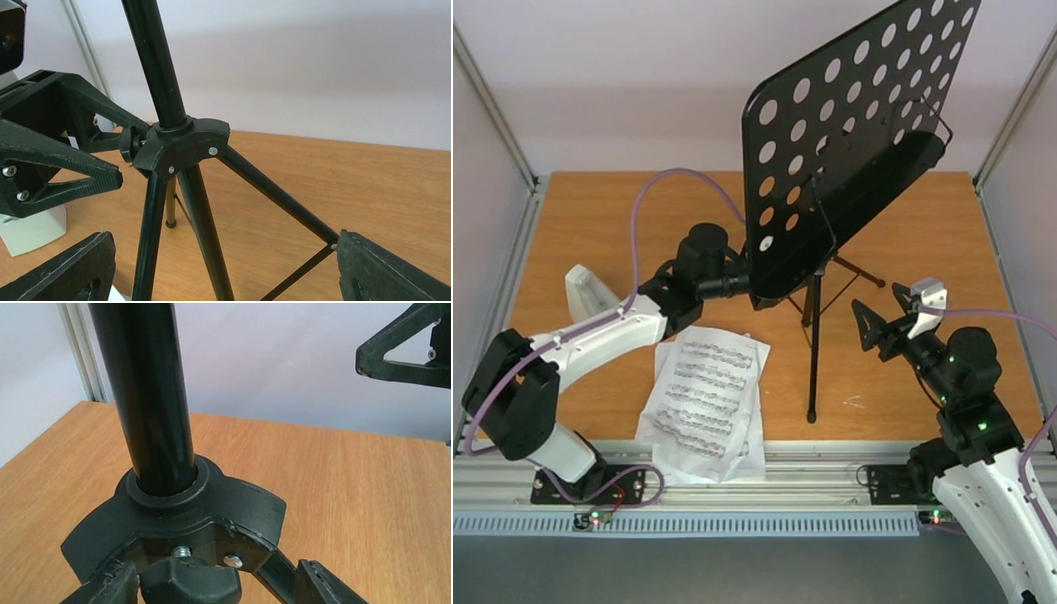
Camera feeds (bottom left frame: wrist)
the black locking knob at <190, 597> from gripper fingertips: 0.6 in
